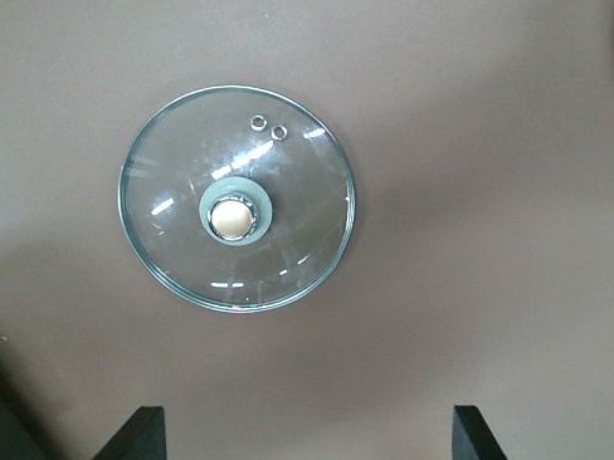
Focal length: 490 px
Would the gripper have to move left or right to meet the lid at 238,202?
Left, judging by the image.
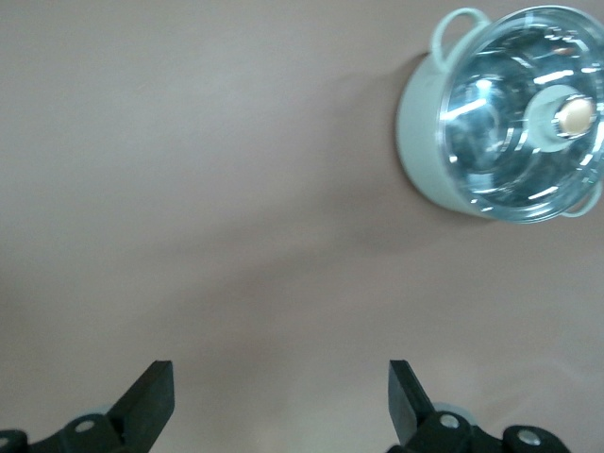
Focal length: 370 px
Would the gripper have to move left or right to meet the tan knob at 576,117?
Right, judging by the image.
